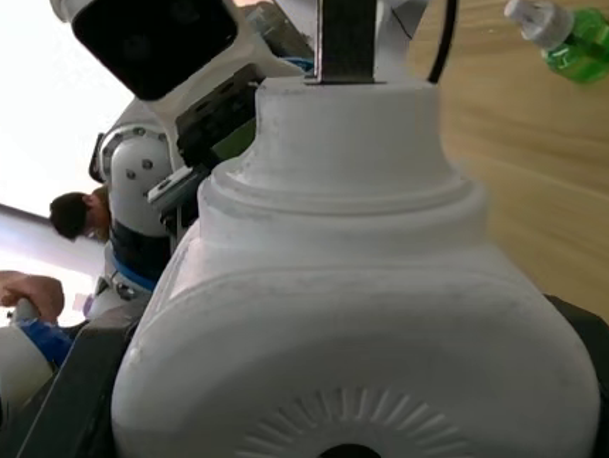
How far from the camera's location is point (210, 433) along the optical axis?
0.060 m

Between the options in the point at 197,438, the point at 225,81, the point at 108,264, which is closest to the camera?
the point at 197,438

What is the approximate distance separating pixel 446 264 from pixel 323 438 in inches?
0.97

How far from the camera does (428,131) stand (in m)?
0.066

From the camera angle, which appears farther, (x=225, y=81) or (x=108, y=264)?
(x=108, y=264)

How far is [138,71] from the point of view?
0.157m

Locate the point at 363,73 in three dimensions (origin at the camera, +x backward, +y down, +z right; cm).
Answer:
(-7.2, -2.0, 0.8)

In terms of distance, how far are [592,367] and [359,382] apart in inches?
1.13

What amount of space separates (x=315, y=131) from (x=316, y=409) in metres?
0.031

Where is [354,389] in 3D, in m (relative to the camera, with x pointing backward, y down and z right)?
(-0.061, 0.018, 0.006)

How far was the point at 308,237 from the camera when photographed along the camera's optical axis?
63 mm

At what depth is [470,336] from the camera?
0.195 feet

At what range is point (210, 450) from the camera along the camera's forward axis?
0.061 m

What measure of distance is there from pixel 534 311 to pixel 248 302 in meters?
0.032

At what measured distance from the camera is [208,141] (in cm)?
18.0

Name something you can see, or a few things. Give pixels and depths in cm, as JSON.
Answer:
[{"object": "white cap", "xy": [544, 23], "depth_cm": 37.6}]

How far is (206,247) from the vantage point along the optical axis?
0.069 m

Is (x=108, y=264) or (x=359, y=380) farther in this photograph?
(x=108, y=264)
